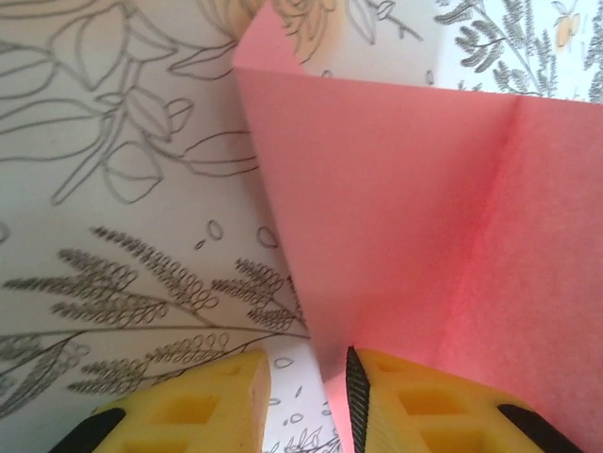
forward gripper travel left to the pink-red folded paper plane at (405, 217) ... 2 centimetres
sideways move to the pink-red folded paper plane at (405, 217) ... right: 3 centimetres
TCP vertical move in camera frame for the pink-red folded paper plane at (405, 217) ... up
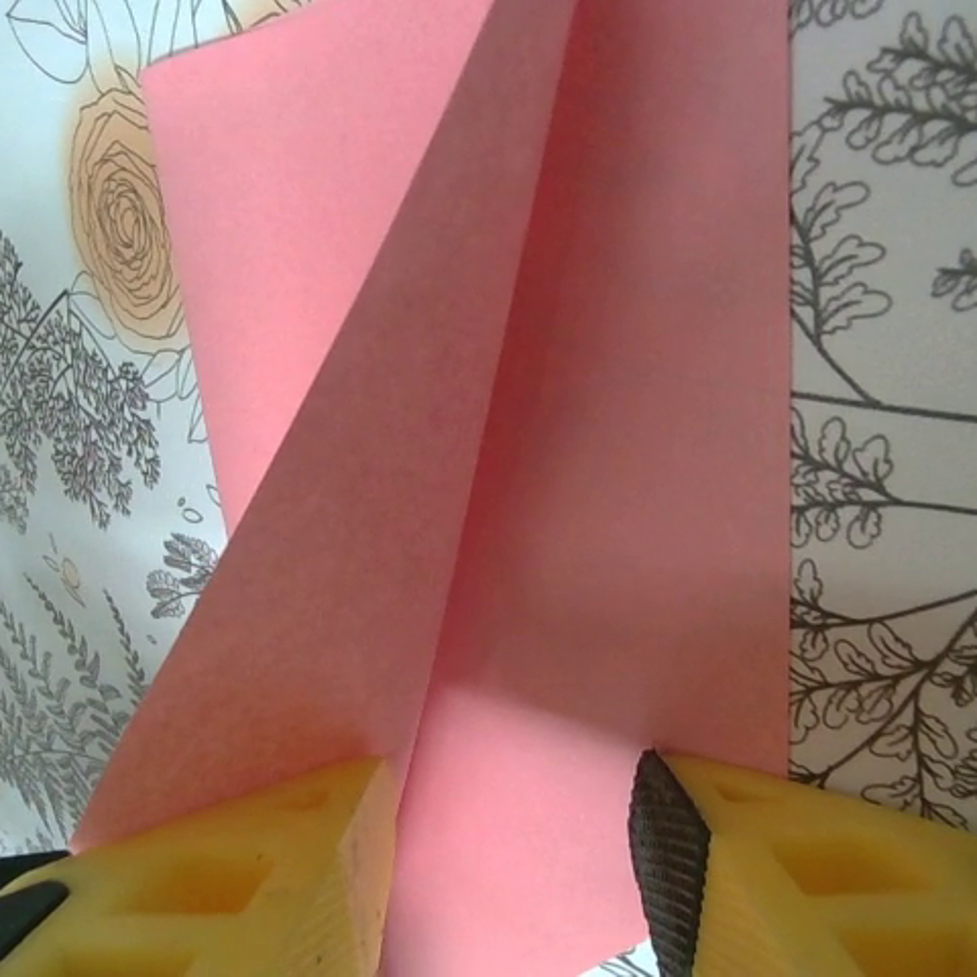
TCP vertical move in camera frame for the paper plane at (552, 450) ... up
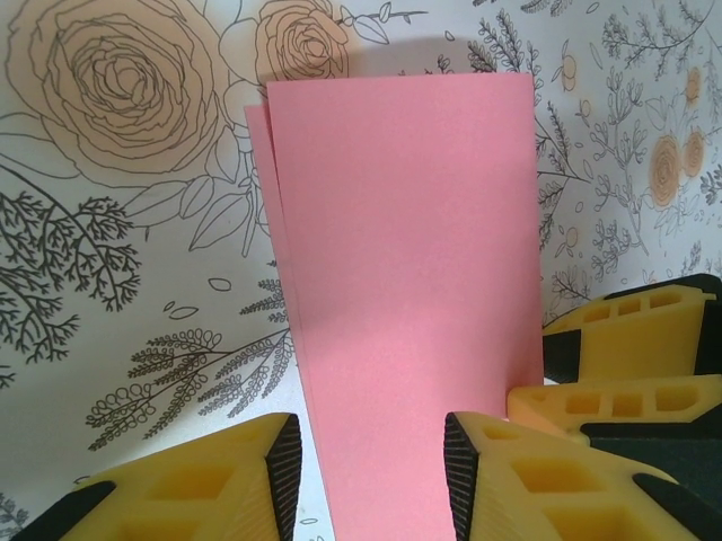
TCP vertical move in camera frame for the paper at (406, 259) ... up
